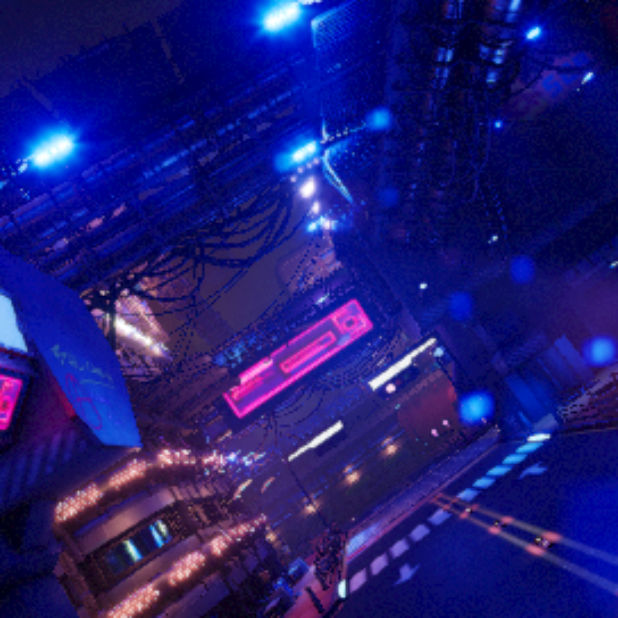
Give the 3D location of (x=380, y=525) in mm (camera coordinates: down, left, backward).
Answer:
(12964, -4671, -45327)

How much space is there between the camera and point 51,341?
1913 centimetres

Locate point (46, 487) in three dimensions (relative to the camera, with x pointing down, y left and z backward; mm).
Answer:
(4045, 5923, -18635)

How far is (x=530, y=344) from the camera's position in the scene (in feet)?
123

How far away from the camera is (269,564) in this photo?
157ft

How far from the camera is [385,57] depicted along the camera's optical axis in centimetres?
2022

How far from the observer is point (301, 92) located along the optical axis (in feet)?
91.9

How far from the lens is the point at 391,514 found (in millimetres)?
46946

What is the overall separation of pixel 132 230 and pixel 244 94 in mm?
6712

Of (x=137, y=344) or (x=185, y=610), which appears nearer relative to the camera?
(x=185, y=610)

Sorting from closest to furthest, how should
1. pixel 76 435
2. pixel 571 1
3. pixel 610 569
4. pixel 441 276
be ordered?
pixel 610 569
pixel 76 435
pixel 571 1
pixel 441 276

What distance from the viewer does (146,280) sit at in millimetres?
58869

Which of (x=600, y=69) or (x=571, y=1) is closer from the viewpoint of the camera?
(x=571, y=1)

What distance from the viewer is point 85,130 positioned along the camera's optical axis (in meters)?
27.5

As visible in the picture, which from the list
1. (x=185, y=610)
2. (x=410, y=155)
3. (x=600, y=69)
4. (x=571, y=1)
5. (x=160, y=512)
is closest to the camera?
(x=410, y=155)

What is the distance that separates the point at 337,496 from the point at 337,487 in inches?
41.9

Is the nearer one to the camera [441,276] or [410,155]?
[410,155]

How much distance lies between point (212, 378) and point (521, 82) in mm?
25958

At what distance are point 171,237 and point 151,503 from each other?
13.1 meters

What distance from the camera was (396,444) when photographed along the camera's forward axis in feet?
258

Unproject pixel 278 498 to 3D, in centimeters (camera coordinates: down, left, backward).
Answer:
(1904, 247, -7797)

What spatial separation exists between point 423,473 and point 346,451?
1914cm

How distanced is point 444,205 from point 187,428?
84.3ft
